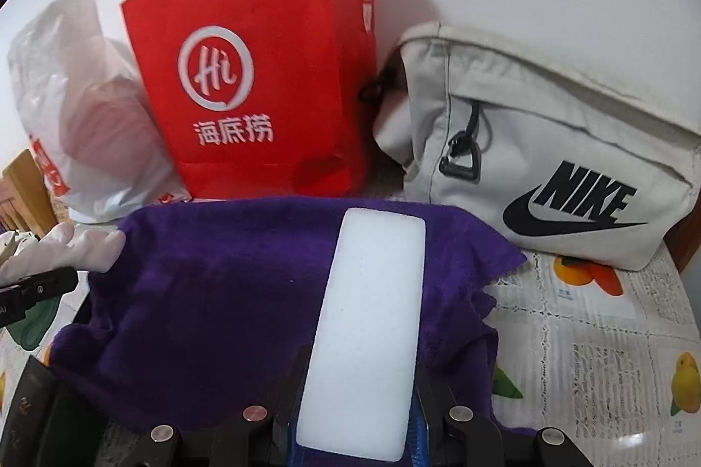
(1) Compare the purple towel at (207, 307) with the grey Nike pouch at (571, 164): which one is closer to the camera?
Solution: the grey Nike pouch
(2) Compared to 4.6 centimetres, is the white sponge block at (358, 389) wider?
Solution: no
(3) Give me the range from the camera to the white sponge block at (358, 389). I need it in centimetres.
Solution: approximately 7.8 centimetres
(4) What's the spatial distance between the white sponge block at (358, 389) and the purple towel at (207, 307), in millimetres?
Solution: approximately 196 millimetres
